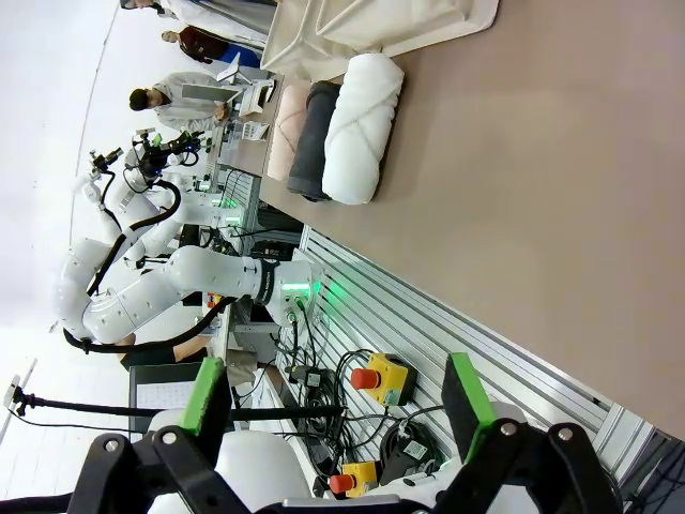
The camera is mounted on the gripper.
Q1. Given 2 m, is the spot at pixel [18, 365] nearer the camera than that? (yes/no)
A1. No

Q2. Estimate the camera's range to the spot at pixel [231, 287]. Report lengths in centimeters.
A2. 98 cm

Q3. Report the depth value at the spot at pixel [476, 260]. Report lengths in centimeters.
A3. 38 cm

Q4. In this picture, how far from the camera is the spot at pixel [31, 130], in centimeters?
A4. 410 cm

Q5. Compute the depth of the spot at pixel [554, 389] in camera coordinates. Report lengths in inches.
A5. 16 in

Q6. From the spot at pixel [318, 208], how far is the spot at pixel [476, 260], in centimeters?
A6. 42 cm

